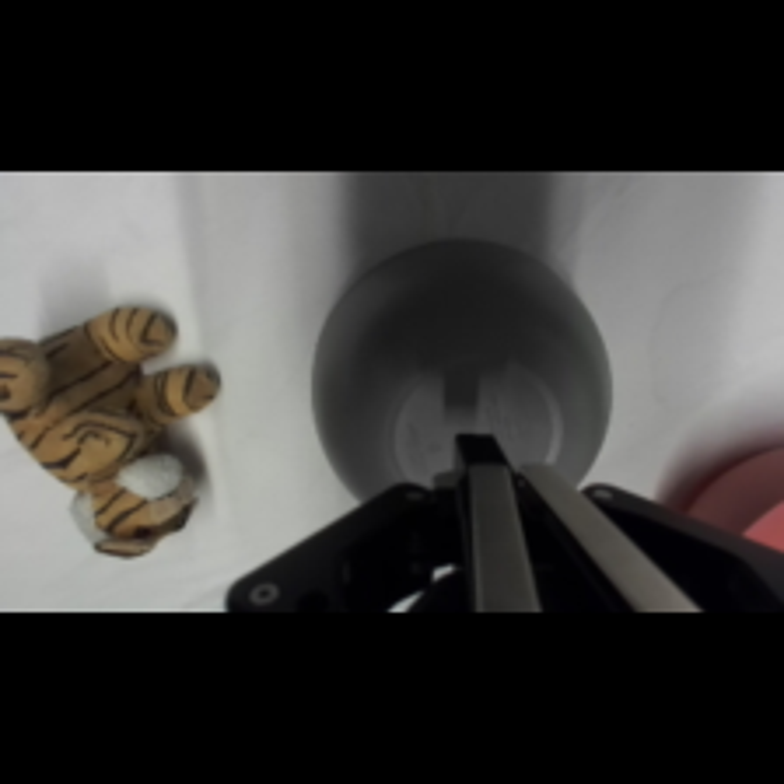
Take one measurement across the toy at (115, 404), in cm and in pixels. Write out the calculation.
Actual span ≈ 11.5 cm
Opposite edges: (66, 334), (189, 509)
Apparent span = √((189 - 66)² + (509 - 334)²) = 214 px
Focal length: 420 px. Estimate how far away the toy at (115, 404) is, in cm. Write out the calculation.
Depth = focal length × actual span / apparent span = 420 × 11.5 / 214 = 22.6 cm
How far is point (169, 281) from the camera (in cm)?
23.9
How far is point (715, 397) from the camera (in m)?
0.267
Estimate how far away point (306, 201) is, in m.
0.226
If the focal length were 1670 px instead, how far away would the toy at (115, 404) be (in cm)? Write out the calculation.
Depth = focal length × actual span / apparent span = 1670 × 11.5 / 214 = 89.7 cm
